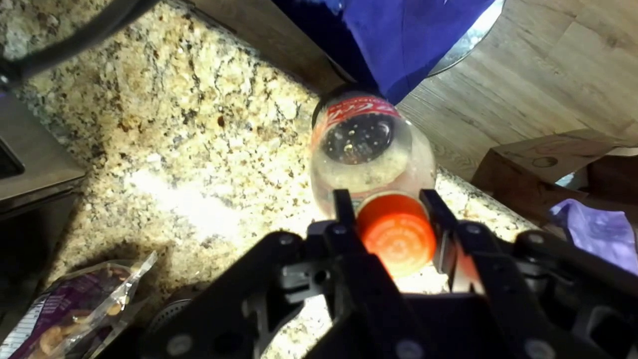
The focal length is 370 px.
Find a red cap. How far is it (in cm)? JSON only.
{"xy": [393, 223], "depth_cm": 13.9}
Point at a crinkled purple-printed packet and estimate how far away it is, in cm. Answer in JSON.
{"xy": [70, 320], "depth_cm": 32.3}
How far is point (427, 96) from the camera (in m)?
1.179
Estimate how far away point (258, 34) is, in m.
1.154
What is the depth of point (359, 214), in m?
0.149
